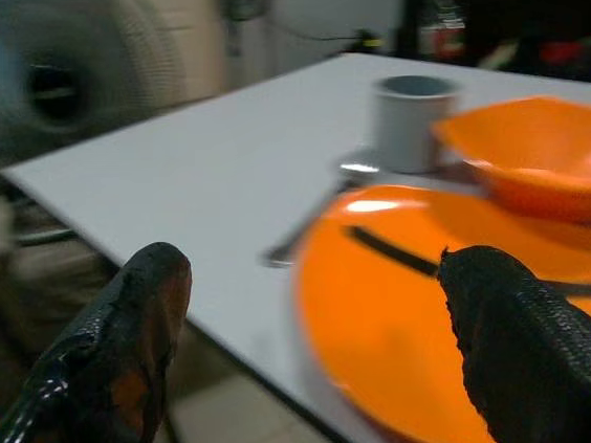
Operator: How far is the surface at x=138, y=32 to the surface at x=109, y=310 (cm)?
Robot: 94.7 centimetres
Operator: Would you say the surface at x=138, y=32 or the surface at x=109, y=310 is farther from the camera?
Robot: the surface at x=138, y=32
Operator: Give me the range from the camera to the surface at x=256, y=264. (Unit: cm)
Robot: 33.2 centimetres
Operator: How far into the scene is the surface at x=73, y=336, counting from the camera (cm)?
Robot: 6.3 centimetres
